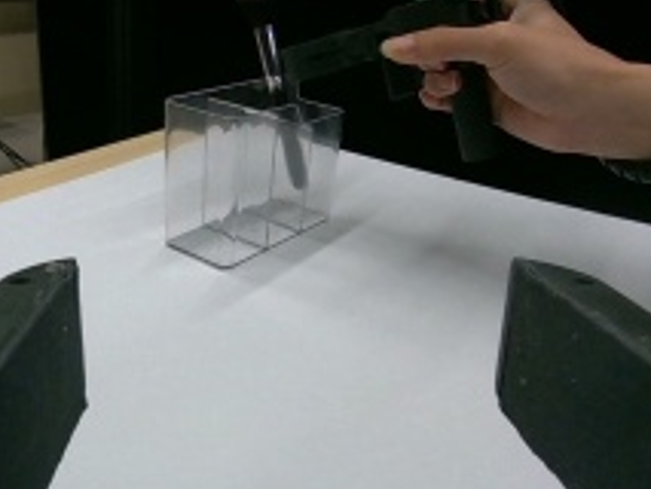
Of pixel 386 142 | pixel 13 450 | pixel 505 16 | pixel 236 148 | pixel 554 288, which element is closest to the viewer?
pixel 13 450

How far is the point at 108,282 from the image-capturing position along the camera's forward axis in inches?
15.53

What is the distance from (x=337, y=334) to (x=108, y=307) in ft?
0.434

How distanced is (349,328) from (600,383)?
30.3 cm

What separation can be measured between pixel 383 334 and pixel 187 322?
0.364 feet

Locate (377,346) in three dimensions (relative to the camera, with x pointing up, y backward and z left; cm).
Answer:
(-5.7, -37.1, -2.7)

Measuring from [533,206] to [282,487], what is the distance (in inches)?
15.96

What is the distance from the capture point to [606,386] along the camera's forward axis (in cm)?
8.3

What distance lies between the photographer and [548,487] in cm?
29.2

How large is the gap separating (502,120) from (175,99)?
0.691ft

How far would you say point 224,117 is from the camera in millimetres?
387

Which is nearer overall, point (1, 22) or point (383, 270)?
point (383, 270)

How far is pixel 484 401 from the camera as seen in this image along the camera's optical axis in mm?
339

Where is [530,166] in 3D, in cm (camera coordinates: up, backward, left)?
(12.7, -114.2, -33.0)

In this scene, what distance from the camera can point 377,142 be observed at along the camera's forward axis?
4.182ft

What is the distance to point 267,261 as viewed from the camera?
0.449 meters

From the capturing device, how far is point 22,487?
0.072 meters

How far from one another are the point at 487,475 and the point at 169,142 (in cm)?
26.3

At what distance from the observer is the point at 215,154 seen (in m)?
0.401

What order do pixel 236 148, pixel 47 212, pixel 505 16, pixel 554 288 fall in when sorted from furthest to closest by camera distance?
1. pixel 47 212
2. pixel 505 16
3. pixel 236 148
4. pixel 554 288

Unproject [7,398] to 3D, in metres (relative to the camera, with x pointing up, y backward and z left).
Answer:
(-0.017, -0.068, 0.035)

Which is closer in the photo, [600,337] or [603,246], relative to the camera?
[600,337]

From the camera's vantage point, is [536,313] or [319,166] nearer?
[536,313]
